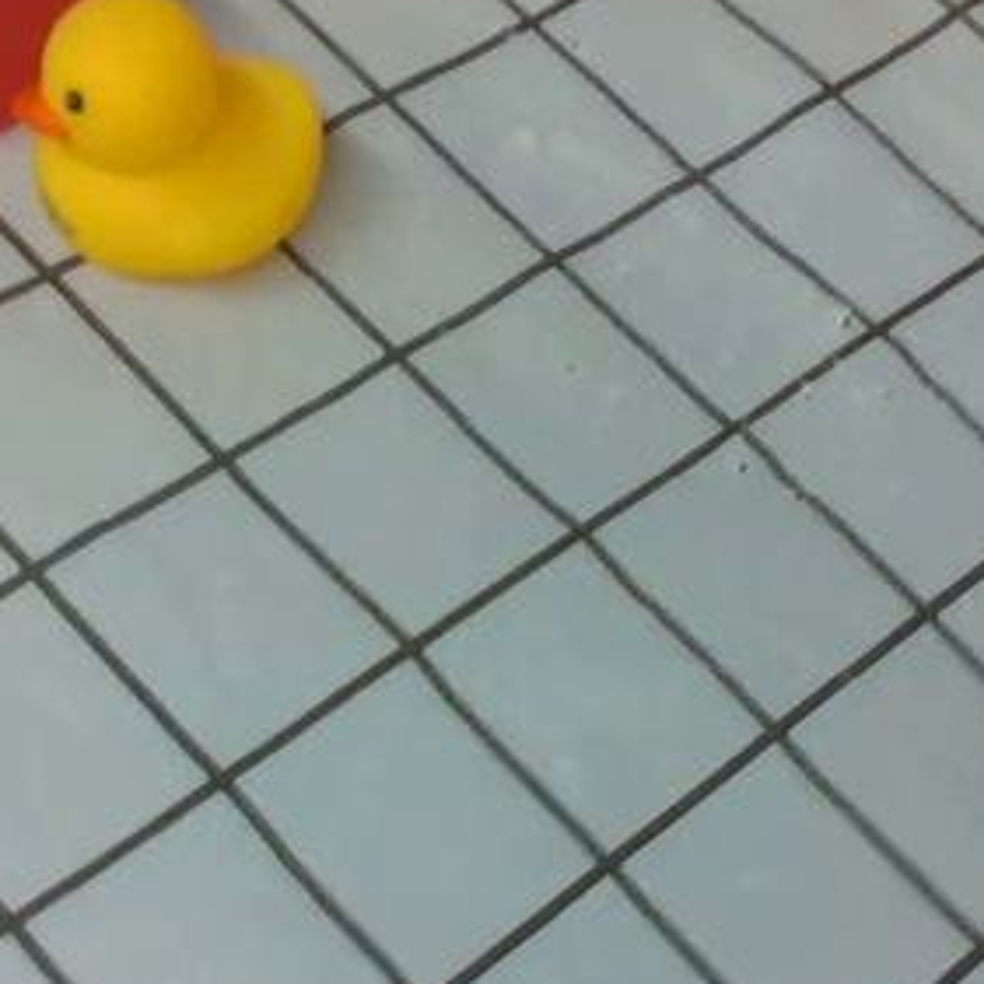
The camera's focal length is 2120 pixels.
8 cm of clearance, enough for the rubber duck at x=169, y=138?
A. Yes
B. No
A
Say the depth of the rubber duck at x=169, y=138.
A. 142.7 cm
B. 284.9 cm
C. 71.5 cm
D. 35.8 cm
D
